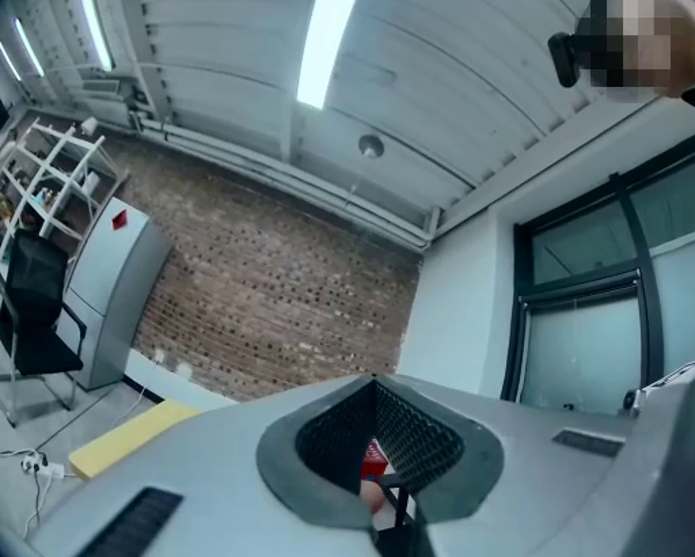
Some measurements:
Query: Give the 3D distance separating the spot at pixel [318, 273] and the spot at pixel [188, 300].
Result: 4.1 feet
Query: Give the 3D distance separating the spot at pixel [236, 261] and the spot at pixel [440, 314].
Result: 6.4 feet
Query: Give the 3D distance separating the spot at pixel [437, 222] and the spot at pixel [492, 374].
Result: 5.2 feet
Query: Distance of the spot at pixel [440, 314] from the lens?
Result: 5.5 feet
